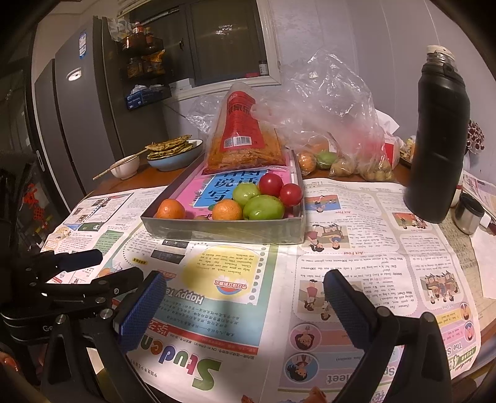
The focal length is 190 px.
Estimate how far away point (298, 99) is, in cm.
32.3
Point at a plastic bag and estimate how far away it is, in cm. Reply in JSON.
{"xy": [322, 98], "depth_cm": 29.3}
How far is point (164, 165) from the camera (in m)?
0.489
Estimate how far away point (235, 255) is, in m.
0.227
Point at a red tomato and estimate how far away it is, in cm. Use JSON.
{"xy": [291, 193], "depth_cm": 22.5}
